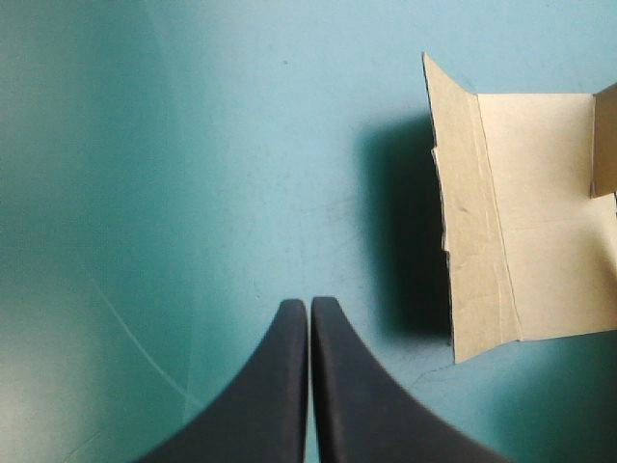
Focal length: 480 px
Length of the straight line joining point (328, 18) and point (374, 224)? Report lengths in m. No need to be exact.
Around 0.16 m.

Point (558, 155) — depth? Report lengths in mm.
Around 346 mm.

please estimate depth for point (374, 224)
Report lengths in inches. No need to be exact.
Around 13 in.

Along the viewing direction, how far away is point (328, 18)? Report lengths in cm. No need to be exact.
Around 35 cm.

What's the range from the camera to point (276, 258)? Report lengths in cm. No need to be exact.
Around 31 cm.

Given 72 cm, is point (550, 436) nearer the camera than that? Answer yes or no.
Yes.

